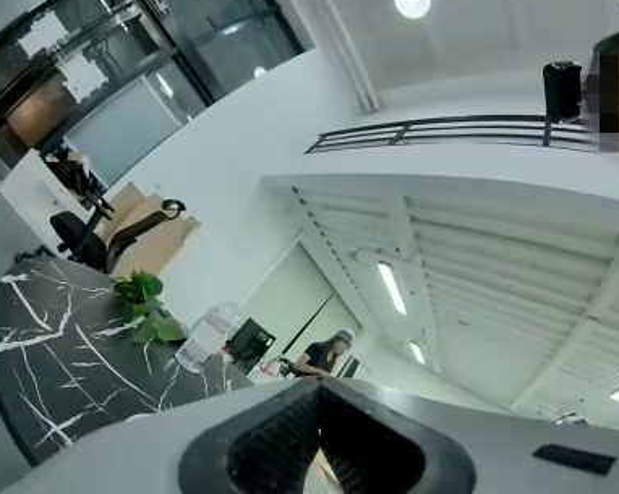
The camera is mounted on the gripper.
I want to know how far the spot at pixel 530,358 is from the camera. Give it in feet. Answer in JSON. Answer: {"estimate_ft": 8.2}
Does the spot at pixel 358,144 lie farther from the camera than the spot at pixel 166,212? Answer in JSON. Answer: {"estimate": true}
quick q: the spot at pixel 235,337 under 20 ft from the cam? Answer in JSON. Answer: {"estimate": true}
